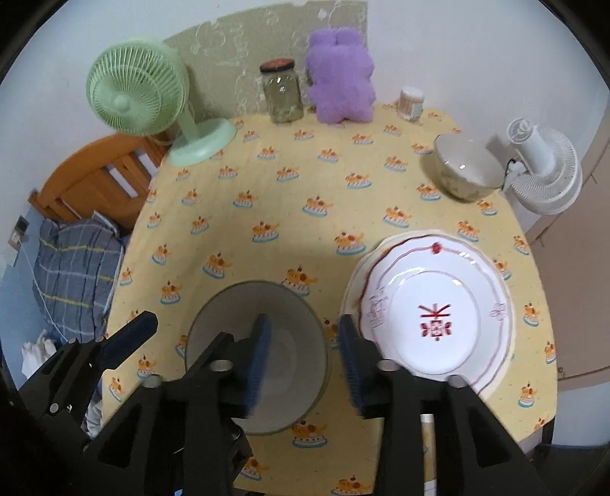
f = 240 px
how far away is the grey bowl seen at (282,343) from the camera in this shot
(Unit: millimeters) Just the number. 172
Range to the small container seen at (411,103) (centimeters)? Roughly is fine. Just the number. 38
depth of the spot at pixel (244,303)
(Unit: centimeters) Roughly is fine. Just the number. 19
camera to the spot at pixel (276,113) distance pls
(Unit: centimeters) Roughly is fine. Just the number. 43
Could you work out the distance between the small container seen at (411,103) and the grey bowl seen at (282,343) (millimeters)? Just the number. 515
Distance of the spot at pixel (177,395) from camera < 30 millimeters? no
